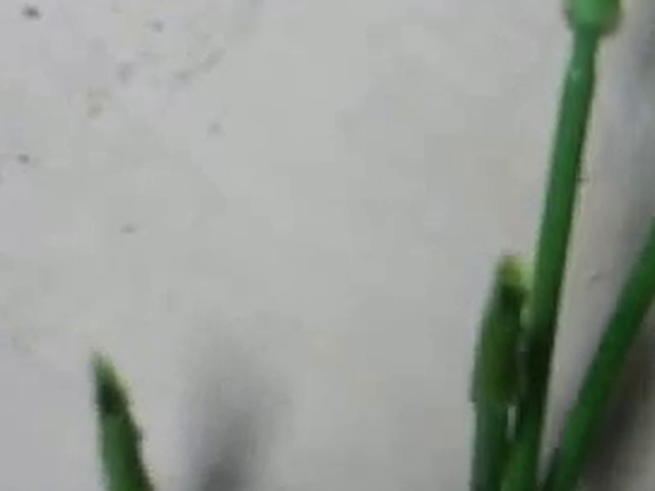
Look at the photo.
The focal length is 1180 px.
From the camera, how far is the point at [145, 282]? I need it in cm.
11.0 centimetres

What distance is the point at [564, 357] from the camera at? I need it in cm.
10.8 centimetres

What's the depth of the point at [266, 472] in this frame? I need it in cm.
11.5 centimetres

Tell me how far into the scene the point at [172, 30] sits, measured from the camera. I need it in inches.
4.0 inches

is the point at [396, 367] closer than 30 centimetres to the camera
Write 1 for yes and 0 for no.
1

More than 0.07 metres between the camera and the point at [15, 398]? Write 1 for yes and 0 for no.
1

